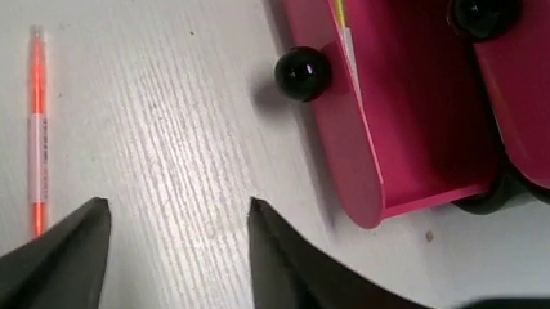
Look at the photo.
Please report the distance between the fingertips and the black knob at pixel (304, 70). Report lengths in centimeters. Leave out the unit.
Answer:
14.7
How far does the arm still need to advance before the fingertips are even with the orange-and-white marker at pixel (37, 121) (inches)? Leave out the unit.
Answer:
4.3
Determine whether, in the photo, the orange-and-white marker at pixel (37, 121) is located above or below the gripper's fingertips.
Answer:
above
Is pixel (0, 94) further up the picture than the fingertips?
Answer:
yes
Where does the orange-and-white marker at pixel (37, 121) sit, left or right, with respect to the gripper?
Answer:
left
